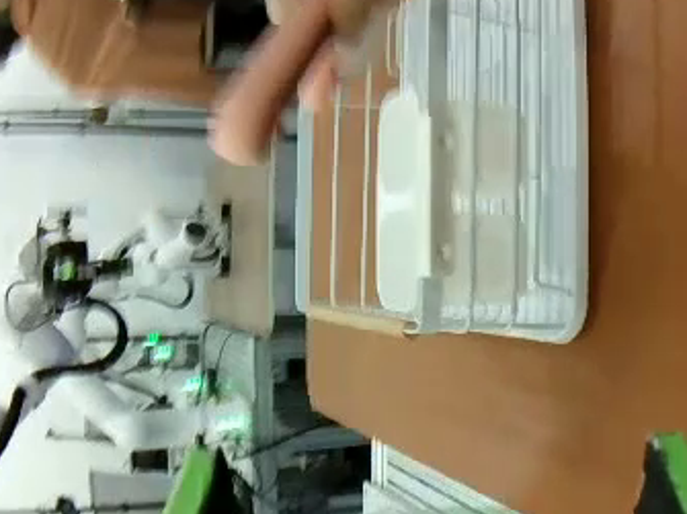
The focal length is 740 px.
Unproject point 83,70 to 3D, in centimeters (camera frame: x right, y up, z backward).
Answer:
(-88.2, 61.9, -234.3)

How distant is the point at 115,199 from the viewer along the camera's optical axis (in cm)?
373.6

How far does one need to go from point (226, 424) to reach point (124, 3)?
1400mm

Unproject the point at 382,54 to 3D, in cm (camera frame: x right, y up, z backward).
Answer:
(5.0, 28.1, -100.3)

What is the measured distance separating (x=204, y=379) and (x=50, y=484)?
139.8 cm

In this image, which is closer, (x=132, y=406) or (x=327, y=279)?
(x=327, y=279)

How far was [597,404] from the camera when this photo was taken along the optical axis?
1.786 feet

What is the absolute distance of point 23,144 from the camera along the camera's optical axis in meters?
3.606

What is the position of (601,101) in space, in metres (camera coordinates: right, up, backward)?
(0.202, 0.125, -0.555)

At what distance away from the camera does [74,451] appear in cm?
350.2

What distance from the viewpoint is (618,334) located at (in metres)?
0.525

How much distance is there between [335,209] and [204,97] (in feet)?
5.300

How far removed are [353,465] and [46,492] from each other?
204.4cm

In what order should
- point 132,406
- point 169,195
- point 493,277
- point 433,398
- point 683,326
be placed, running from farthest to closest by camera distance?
point 169,195, point 132,406, point 433,398, point 493,277, point 683,326

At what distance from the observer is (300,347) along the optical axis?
220.5cm

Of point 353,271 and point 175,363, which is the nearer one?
point 353,271

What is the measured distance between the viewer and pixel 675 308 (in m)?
0.469

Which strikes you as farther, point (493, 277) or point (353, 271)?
point (353, 271)

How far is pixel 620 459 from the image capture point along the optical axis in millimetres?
514

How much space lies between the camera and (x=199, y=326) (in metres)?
2.954

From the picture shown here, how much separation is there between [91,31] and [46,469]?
2.233 m

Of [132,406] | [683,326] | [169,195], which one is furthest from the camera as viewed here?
[169,195]

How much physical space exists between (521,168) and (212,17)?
2161 millimetres
